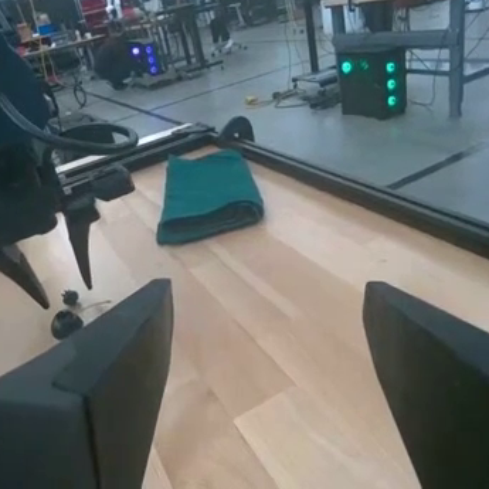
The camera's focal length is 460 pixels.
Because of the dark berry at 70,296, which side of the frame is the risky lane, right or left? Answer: Left.
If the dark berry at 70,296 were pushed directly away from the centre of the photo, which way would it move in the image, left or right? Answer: Left.
